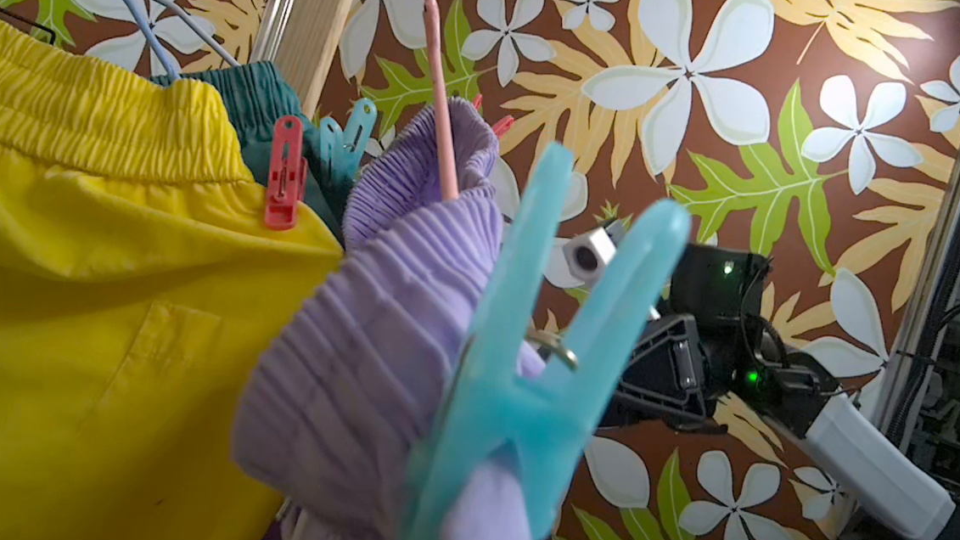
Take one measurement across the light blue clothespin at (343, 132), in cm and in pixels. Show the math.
Real size ≈ 3.5 cm
Edges: (330, 177), (352, 107)
Apparent size = √((352 − 330)² + (177 − 107)²) = 73 px
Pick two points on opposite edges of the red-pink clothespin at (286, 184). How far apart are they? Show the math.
Real size ≈ 5.2 cm
Edges: (281, 229), (294, 116)
Apparent size = √((294 − 281)² + (229 − 116)²) = 114 px
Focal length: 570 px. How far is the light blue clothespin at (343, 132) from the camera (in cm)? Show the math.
Distance from the camera = focal length × real size ÷ apparent size = 570 × 3.5 ÷ 73 = 27.3 cm
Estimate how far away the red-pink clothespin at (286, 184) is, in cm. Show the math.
Distance from the camera = focal length × real size ÷ apparent size = 570 × 5.2 ÷ 114 = 26.0 cm
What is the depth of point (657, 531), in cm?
80.0
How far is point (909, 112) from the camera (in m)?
0.760
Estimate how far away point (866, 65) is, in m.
0.774
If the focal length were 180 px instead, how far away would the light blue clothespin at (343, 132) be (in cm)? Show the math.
Distance from the camera = focal length × real size ÷ apparent size = 180 × 3.5 ÷ 73 = 8.6 cm
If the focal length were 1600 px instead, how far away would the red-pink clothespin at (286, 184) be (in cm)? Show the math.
Distance from the camera = focal length × real size ÷ apparent size = 1600 × 5.2 ÷ 114 = 73.0 cm
